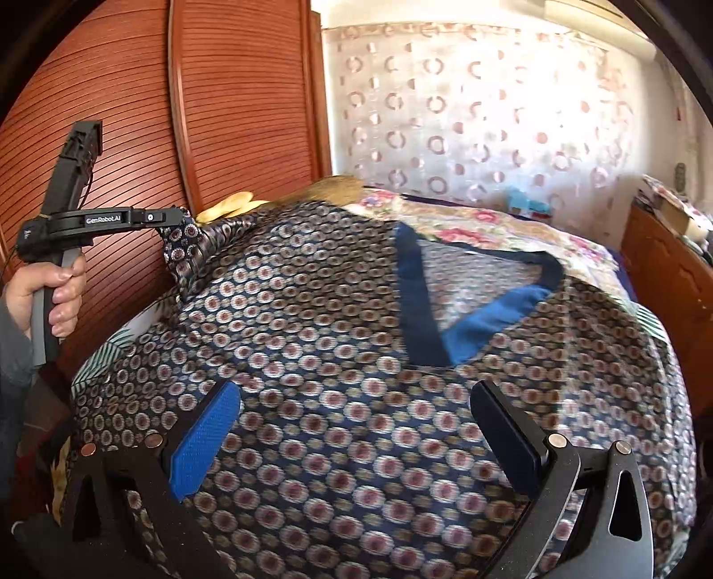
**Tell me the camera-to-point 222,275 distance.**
~29.4 centimetres.

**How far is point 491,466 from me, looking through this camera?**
~13.7 centimetres.

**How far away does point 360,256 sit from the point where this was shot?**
~33.5 centimetres.

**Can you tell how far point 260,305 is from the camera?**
~27.7 centimetres.

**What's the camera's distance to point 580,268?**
~83.6 centimetres.

